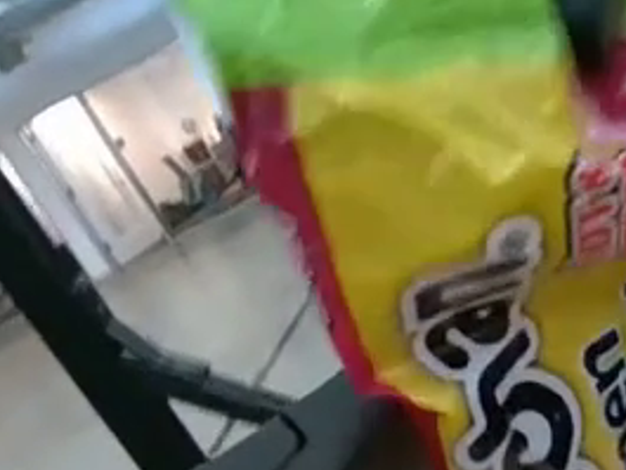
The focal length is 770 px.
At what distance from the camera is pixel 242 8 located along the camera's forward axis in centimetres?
7.0

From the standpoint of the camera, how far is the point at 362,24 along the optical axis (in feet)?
0.229

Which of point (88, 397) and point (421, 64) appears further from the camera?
point (88, 397)

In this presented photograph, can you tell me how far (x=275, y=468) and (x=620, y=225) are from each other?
1.60 inches

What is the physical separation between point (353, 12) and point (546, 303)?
0.035 meters

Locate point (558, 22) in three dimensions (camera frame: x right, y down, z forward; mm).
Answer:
(26, -23, 78)

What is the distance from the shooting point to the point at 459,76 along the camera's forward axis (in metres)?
0.070

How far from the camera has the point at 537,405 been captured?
8.0 centimetres

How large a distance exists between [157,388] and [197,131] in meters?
4.418

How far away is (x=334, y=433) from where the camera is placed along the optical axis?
7.2 cm

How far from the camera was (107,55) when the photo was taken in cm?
475.9

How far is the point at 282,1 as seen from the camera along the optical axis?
0.229 feet

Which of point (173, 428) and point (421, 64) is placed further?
point (173, 428)

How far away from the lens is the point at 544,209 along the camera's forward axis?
7.1 centimetres

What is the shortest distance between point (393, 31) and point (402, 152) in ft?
0.037

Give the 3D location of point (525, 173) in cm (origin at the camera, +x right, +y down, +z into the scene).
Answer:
(2.0, -0.6, 6.9)

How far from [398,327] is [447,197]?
14 millimetres

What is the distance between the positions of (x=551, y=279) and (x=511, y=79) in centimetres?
2.1

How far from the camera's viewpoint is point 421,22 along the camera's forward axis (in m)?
0.071

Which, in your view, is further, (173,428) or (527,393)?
(173,428)

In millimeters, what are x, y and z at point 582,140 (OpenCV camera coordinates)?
(26, -9, 71)
